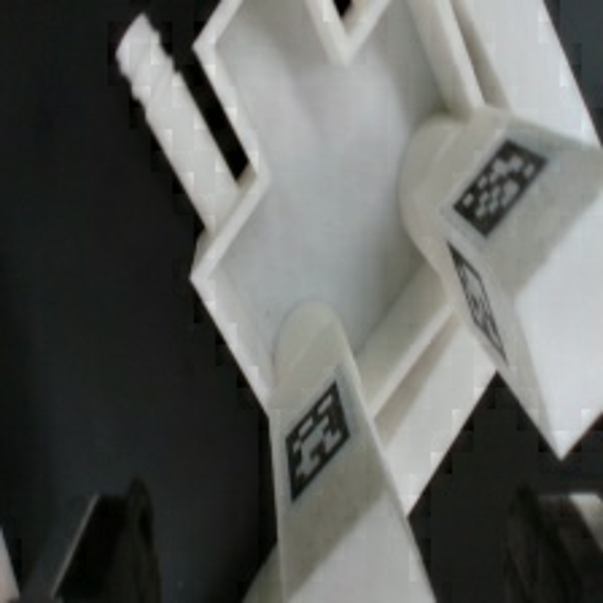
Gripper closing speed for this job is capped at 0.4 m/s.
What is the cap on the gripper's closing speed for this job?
The gripper's closing speed is capped at 0.4 m/s.
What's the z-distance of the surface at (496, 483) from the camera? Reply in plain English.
The surface at (496, 483) sits about 22.0 centimetres away.
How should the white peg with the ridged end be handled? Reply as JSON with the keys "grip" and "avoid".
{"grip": "hold the smooth part of the shaft gently", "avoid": "squeezing or scraping the ridges"}
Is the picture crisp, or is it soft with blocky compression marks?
Soft, with blocky compression marks
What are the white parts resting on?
A dark surface
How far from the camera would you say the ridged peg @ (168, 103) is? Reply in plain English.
14.6 centimetres from the camera.
